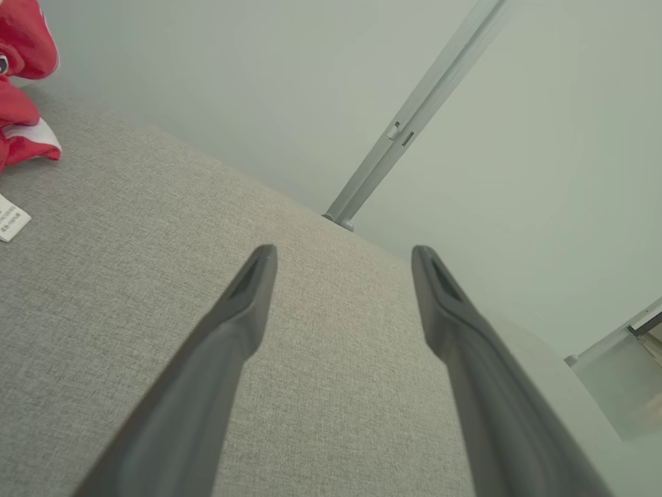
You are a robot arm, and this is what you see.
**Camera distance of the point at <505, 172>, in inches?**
Its depth is about 30.6 inches.

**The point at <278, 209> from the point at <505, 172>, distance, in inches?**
I get 23.8 inches.

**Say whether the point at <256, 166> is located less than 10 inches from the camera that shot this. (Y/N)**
N

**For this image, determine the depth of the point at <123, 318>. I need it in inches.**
The depth is 8.2 inches.

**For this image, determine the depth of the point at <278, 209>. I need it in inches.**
I'd say 16.7 inches.

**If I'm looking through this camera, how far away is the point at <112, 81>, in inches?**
25.1 inches from the camera.

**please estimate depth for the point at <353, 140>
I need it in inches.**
Estimated at 28.3 inches.

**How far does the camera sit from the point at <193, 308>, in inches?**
It's 9.5 inches away.

